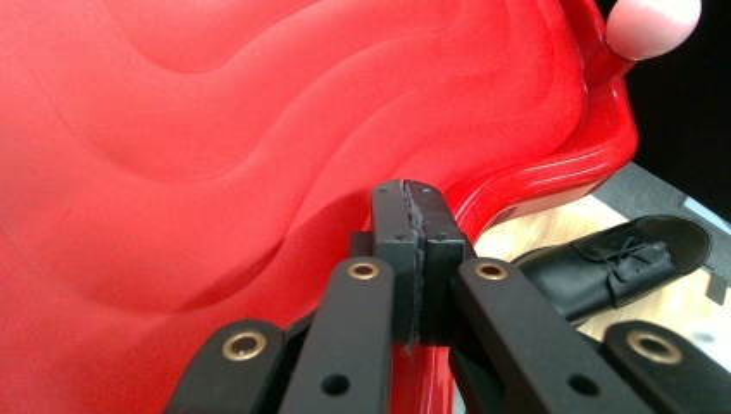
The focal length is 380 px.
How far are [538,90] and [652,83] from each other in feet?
4.273

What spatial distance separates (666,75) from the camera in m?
1.097

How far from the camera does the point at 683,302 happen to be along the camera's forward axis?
0.493m

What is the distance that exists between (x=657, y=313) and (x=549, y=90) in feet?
1.547

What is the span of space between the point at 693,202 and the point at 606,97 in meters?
1.703

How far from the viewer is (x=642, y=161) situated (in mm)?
1344

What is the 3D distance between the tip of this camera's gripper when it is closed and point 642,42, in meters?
0.128

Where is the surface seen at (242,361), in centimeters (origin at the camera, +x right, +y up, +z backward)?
(-1.8, -2.2, -5.4)

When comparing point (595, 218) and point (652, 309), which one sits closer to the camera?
point (652, 309)

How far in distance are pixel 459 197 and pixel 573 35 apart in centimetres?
11.9

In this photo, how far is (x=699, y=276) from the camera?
0.520 metres

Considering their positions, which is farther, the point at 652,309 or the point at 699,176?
the point at 699,176

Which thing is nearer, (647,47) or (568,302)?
(647,47)

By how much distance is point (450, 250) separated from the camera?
78mm

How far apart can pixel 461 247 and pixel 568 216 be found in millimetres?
536

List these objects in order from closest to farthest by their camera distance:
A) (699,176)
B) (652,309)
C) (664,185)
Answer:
(652,309)
(699,176)
(664,185)

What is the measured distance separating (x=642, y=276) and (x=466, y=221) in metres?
0.406

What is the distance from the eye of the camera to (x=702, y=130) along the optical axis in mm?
1146

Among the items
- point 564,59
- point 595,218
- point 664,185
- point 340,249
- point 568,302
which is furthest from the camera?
point 664,185

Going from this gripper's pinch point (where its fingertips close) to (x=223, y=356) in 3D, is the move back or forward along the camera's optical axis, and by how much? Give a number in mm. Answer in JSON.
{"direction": "back", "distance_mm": 57}

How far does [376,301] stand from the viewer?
63 mm

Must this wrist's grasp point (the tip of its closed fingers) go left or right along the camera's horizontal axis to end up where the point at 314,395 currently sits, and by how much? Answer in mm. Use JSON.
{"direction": "left", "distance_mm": 16}

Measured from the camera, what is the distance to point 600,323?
45.6cm

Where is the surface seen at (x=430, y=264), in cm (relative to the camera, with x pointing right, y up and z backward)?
(1.4, -1.2, -7.9)

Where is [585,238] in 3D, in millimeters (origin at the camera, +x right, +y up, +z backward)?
(263, -38, -447)

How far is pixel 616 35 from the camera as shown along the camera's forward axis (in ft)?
0.506

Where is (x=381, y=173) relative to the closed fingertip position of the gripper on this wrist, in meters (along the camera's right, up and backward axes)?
(-0.005, 0.013, -0.012)
